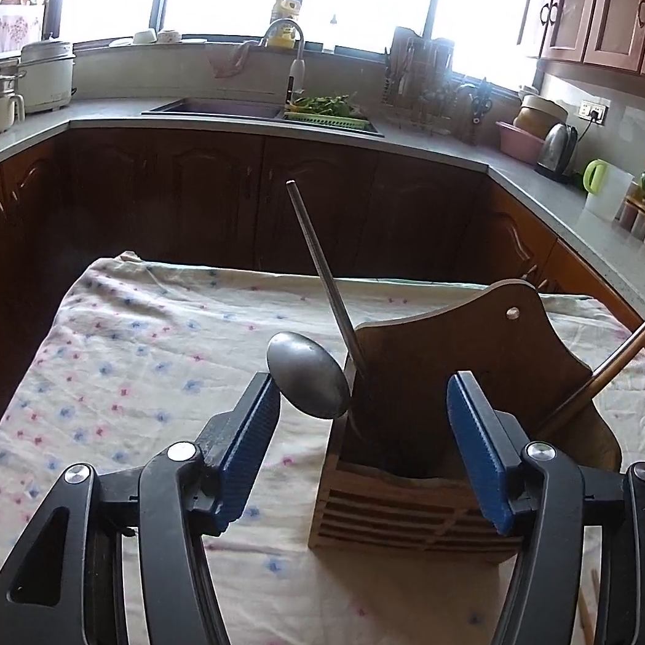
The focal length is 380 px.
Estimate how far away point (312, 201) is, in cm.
118.0
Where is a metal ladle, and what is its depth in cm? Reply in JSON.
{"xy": [311, 379], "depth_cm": 13.0}
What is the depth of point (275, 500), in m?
0.230
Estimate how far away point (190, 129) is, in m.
1.002
